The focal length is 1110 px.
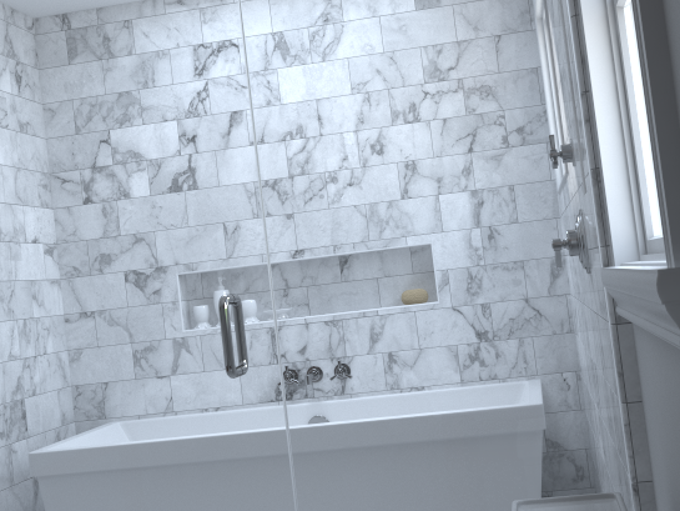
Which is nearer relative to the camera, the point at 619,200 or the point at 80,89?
the point at 619,200

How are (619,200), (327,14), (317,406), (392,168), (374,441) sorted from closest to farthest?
(619,200) < (374,441) < (317,406) < (392,168) < (327,14)

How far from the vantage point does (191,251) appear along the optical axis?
6655 mm

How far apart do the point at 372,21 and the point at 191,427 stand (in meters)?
2.93

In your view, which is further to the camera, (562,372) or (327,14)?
(327,14)

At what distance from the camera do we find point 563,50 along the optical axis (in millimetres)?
5668

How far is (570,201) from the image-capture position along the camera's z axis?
5824mm

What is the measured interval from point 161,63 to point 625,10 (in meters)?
4.47

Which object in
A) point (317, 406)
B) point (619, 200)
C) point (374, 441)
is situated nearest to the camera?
point (619, 200)

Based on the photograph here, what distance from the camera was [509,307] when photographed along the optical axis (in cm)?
655

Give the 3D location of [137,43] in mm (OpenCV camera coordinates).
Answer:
(-1347, -1414, 7335)

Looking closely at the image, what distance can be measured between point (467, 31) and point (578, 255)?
2.54m

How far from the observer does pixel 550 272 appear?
6672mm

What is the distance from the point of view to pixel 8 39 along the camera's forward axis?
724 cm

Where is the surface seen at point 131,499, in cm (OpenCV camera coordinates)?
(-102, 119, 546)

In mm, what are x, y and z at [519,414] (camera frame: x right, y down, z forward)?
(908, 799, 5617)

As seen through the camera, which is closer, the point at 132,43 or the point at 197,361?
the point at 197,361

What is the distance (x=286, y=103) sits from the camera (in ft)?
23.1

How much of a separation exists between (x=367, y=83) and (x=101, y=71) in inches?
69.5

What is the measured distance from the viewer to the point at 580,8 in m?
2.22

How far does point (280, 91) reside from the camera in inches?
279

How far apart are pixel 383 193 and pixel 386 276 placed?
526 mm

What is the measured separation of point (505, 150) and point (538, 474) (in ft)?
7.34
